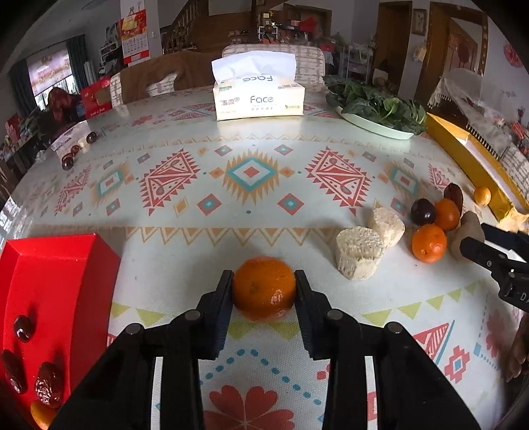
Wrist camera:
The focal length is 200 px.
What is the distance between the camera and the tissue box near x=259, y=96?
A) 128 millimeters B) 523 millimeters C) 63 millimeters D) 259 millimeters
D) 259 millimeters
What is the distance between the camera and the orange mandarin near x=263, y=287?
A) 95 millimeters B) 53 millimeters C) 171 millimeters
A) 95 millimeters
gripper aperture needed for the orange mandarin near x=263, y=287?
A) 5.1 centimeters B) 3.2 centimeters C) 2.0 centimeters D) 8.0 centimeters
B) 3.2 centimeters
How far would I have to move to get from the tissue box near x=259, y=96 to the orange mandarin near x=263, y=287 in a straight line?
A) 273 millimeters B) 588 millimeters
A) 273 millimeters
